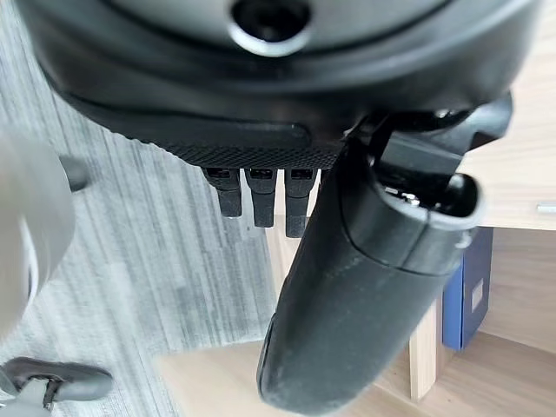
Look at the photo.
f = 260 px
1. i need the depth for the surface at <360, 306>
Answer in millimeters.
The surface at <360, 306> sits about 60 millimeters away.
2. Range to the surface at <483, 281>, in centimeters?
Looks like 61 centimeters.
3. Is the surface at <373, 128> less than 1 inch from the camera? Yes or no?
no
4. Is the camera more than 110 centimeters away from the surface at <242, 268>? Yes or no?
no
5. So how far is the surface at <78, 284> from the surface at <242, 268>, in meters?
Close to 0.36 meters.
